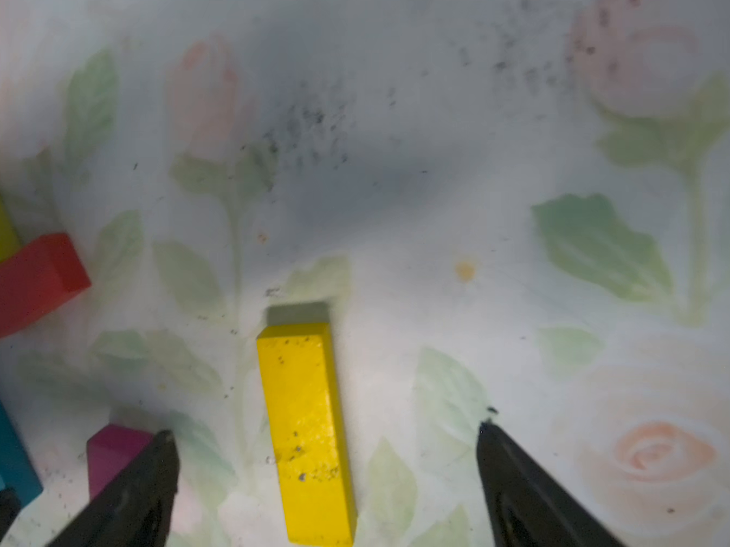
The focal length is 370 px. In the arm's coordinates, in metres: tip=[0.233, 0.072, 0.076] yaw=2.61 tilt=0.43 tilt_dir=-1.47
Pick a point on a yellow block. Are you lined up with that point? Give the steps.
Yellow block: pixel (297, 360)
Spot straight below the gripper: (356, 335)
Error right in the picture ≈ -0.023 m
Error up in the picture ≈ -0.006 m
Picture right, in the arm's axes = (cos(yaw), sin(yaw)) = (cos(2.61), sin(2.61)) = (-0.862, 0.507)
Picture up, in the arm's axes = (-sin(yaw), cos(yaw)) = (-0.507, -0.862)
Move = error right * picture right + error up * picture up = -0.023 * (-0.862, 0.507) + (-0.006) * (-0.507, -0.862) = (0.023, -0.006) m
Target = tip + move = (0.233, 0.072) + (0.023, -0.006) = (0.256, 0.066) m
Distance to move = sqrt(0.023^2 + (-0.006)^2) = 0.024 m
Lined up (within 0.02 m)? 0.024 >= 0.02, so no
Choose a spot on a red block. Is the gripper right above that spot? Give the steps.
Red block: pixel (40, 277)
Spot straight below the gripper: (356, 335)
Error right in the picture ≈ -0.152 m
Error up in the picture ≈ 0.018 m
Picture right, in the arm's axes = (cos(yaw), sin(yaw)) = (cos(2.61), sin(2.61)) = (-0.862, 0.507)
Picture up, in the arm's axes = (-sin(yaw), cos(yaw)) = (-0.507, -0.862)
Move = error right * picture right + error up * picture up = -0.152 * (-0.862, 0.507) + 0.018 * (-0.507, -0.862) = (0.122, -0.093) m
Target = tip + move = (0.233, 0.072) + (0.122, -0.093) = (0.355, -0.021) m
Distance to move = sqrt(0.122^2 + (-0.093)^2) = 0.153 m
Lined up (within 0.02 m)? 0.153 >= 0.02, so no
